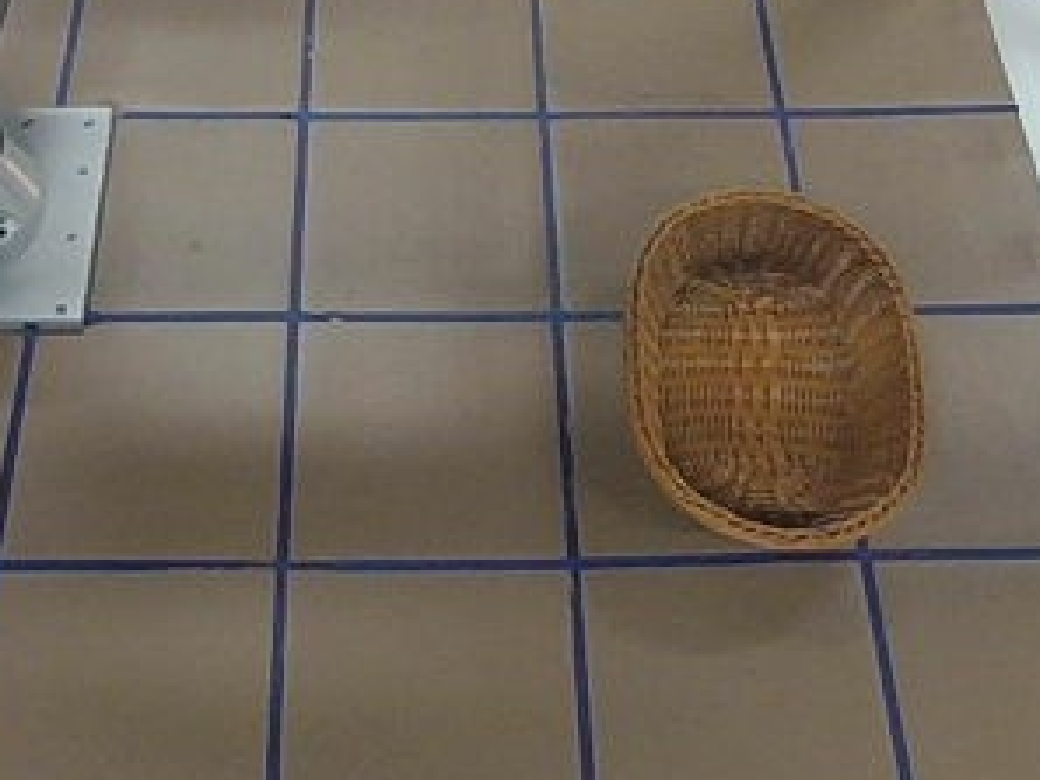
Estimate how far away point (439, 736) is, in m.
0.996
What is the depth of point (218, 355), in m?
1.162
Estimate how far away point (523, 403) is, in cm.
113.7
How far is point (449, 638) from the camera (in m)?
1.034
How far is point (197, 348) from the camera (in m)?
1.168
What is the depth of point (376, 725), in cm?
100.0
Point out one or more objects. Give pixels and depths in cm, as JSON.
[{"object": "wicker basket", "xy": [775, 358], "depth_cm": 113.6}]
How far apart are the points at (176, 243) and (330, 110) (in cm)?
21.6
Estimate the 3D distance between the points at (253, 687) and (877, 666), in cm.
49.1
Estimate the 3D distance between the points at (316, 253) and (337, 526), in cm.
28.0
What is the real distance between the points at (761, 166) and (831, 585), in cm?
43.2
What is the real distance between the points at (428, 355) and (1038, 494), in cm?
53.1
